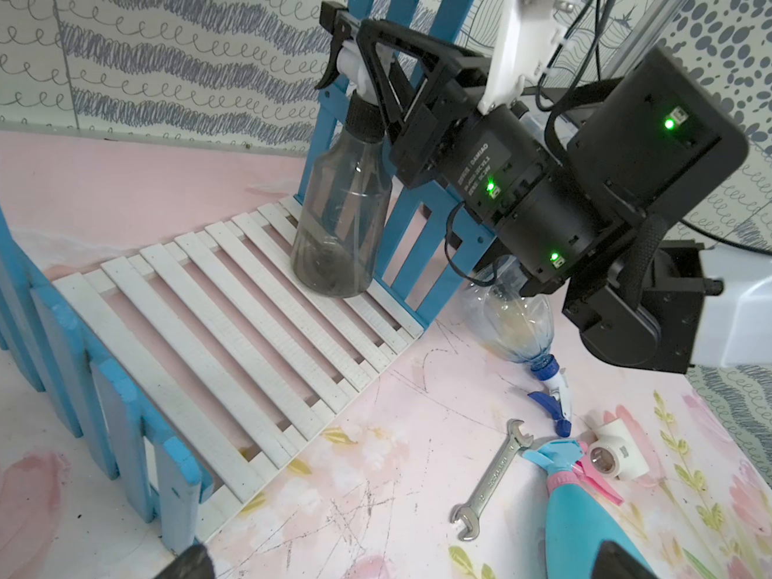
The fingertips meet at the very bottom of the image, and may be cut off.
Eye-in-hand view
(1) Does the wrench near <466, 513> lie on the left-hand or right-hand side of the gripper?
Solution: It's right for the wrench near <466, 513>.
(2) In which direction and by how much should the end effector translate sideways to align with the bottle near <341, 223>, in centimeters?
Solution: Roughly 5.1 cm left for the bottle near <341, 223>.
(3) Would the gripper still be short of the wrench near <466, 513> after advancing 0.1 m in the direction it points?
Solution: Yes
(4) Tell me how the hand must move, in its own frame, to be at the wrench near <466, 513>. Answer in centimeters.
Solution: You'd move 5.7 cm right, 19.9 cm down and 18.7 cm forward.
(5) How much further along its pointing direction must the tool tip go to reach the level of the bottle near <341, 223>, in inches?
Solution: Approximately 10.8 in.
